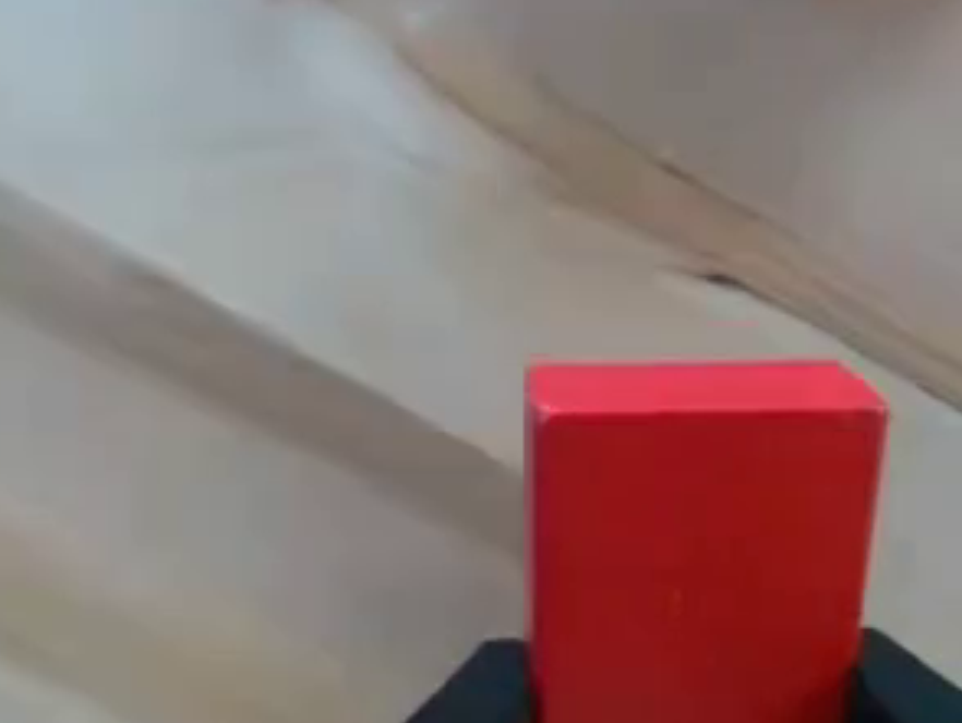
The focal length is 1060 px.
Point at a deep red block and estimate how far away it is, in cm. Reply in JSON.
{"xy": [698, 462], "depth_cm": 8.6}
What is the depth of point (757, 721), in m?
0.095
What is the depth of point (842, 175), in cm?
12.6
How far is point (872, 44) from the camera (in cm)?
12.1
